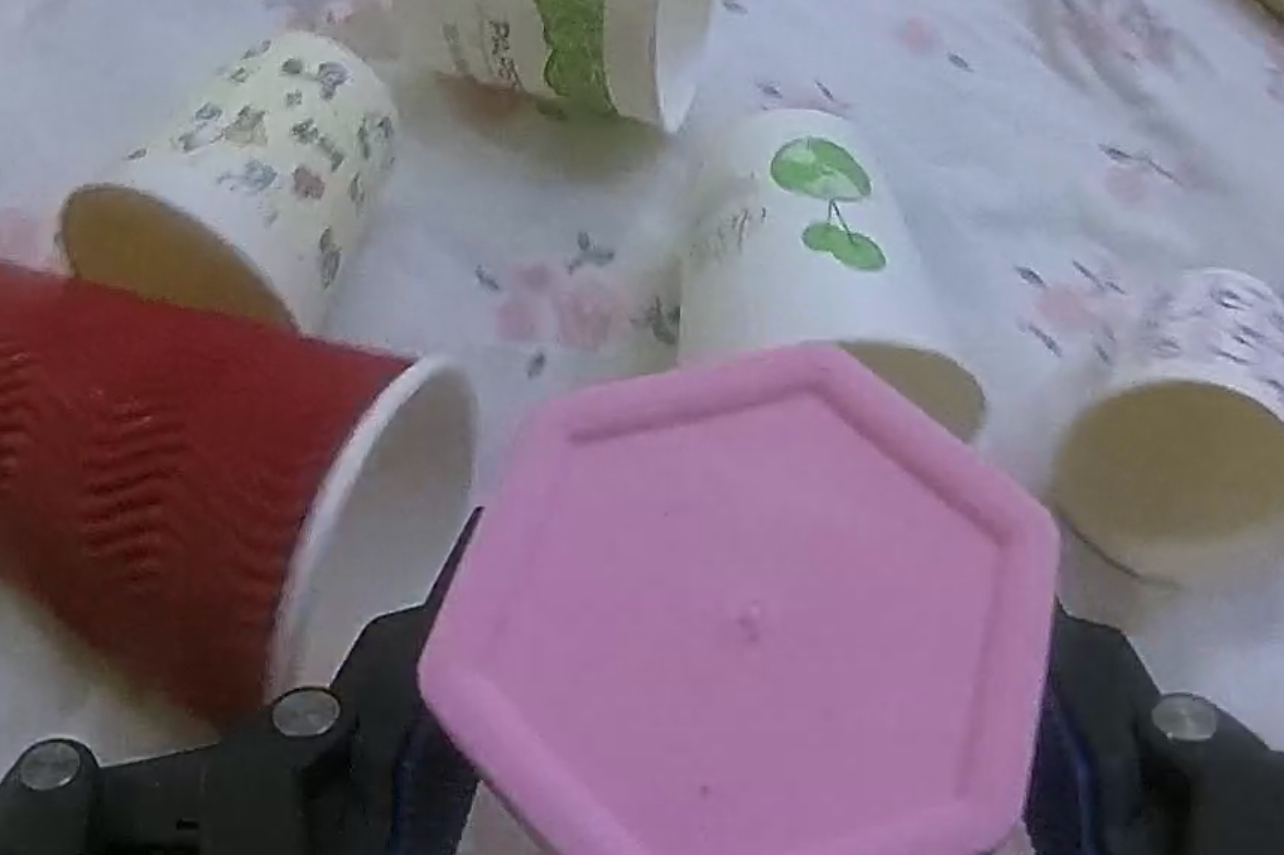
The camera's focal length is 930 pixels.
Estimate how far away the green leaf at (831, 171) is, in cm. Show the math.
True span ≈ 2.4 cm
Edges: (773, 157), (869, 181)
Span in pixels = √((869 - 773)² + (181 - 157)²) = 99 px
Distance = focal length · true span / span in pixels = 930 · 2.4 / 99 = 22.5 cm
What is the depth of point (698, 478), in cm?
7.2
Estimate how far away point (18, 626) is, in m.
0.16
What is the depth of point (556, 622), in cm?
6.4
